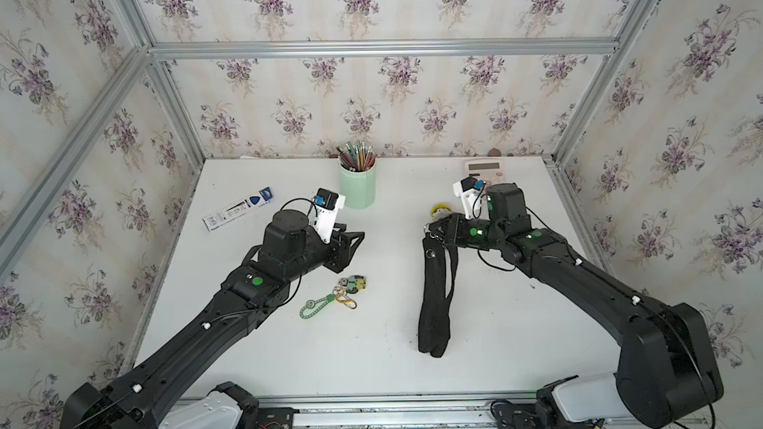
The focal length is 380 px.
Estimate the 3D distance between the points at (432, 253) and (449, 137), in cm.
52.1
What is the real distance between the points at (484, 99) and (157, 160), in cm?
95.1
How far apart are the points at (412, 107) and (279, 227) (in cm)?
69.8
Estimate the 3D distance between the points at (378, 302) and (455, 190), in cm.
33.3
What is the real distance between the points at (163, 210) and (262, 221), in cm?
28.1
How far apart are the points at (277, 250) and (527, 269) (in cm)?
40.5
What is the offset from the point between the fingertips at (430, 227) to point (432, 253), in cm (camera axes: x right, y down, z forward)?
0.1, 5.6, -2.2
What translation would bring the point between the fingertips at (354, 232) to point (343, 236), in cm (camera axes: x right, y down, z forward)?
-1.8, -0.1, -8.2
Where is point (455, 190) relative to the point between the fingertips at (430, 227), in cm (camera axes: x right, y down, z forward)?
4.7, -8.4, -4.4
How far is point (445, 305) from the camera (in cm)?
78.8
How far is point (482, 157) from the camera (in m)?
1.259
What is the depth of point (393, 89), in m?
1.101
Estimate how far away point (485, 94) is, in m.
1.112
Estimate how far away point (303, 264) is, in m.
0.635
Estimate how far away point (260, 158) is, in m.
1.262
